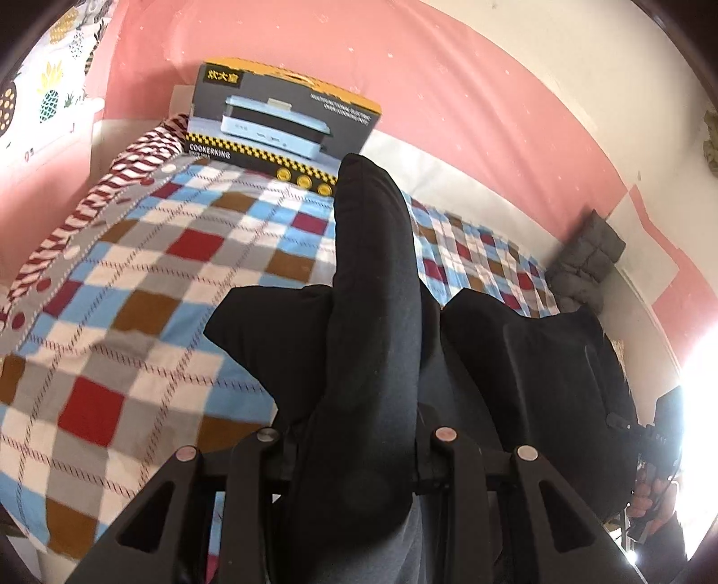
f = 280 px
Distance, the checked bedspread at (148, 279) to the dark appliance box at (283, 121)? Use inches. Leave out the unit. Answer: 16.7
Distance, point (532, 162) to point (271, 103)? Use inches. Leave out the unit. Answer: 32.8
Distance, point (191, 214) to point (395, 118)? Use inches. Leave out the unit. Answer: 24.1
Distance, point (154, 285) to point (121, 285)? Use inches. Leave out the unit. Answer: 2.0
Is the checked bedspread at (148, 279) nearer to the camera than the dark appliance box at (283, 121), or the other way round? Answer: checked bedspread
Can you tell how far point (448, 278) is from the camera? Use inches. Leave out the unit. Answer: 25.5
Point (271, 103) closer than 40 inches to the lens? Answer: yes
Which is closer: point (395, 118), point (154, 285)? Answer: point (154, 285)
